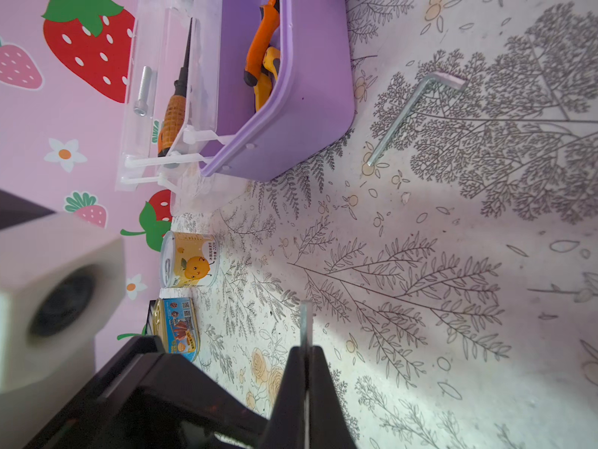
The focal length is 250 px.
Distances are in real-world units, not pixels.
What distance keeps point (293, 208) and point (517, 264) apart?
6.81 inches

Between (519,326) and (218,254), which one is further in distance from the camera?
(218,254)

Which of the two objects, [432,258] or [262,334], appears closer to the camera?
[432,258]

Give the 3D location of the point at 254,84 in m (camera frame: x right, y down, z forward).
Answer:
(-0.048, -0.143, 0.271)

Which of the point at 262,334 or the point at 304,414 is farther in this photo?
the point at 262,334

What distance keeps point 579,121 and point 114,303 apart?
188 mm

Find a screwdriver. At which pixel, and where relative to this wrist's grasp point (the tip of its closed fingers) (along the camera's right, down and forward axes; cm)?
(176, 109), offset (-13.2, -16.3, 17.4)

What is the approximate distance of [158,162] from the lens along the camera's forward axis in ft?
0.810

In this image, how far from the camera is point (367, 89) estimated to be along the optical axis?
0.186 m

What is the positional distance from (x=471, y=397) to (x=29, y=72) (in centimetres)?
77.0

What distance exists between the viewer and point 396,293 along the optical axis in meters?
0.154

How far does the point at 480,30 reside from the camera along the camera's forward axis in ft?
0.425

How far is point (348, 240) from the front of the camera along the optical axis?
7.39 inches

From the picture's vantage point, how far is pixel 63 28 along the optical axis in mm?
495

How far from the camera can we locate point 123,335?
2.209 feet

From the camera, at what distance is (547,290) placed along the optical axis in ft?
0.334

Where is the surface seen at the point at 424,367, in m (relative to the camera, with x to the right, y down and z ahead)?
(0.069, 0.073, 0.137)

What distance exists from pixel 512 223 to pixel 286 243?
0.575 feet
